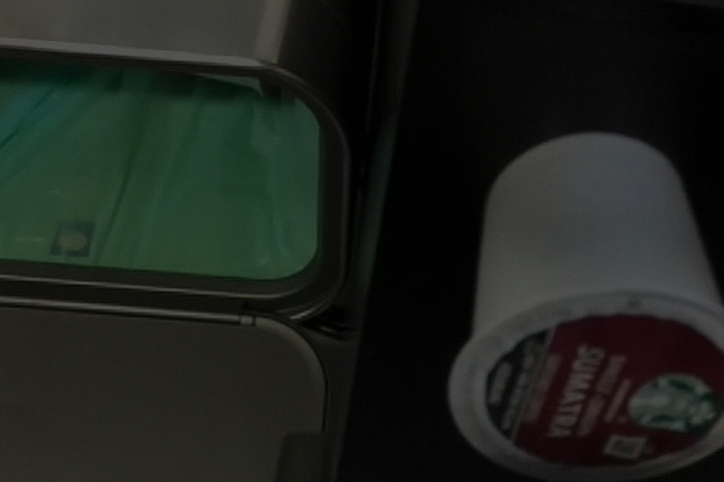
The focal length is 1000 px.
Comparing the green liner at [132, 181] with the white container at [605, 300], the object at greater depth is the green liner.
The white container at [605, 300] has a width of 5 centimeters.
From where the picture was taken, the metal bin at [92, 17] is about 31 centimeters away.
